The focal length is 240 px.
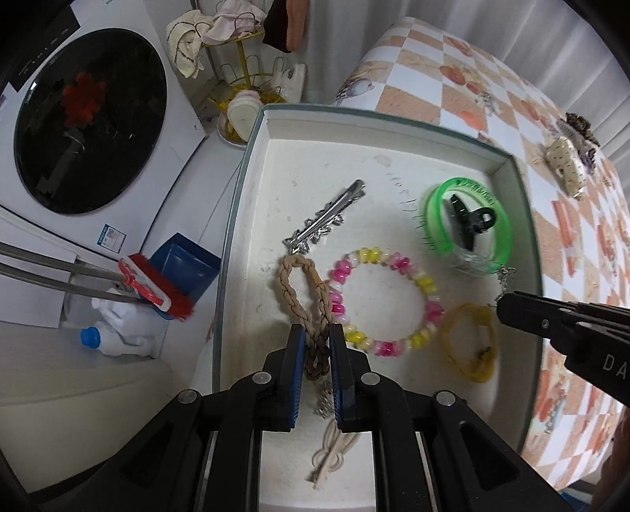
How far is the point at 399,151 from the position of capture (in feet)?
0.56

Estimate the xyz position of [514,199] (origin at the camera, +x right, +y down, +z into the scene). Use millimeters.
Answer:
(162, -58, 146)

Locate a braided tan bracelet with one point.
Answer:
[303, 292]

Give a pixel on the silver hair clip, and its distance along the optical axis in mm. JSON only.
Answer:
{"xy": [325, 225], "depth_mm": 154}

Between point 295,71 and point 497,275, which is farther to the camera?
point 295,71

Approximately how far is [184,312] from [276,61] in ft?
3.09

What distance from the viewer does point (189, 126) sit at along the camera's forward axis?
2.242 feet

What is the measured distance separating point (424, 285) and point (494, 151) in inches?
5.31

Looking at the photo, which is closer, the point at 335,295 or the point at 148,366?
the point at 335,295

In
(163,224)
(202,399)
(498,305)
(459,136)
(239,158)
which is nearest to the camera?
(202,399)

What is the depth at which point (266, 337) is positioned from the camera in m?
0.14

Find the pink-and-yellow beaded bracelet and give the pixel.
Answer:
(388, 301)

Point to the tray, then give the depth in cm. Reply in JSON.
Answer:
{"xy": [252, 166], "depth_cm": 14.3}

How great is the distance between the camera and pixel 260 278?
0.15 m

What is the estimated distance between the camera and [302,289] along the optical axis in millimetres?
145

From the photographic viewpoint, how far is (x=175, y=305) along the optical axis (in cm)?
55.8

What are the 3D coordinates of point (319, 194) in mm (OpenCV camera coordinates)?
(2, -51, 160)

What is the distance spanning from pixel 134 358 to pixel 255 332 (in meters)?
0.76

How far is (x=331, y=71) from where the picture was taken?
0.66 meters

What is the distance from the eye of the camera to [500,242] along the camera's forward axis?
0.501ft

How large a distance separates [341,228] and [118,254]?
0.79 meters
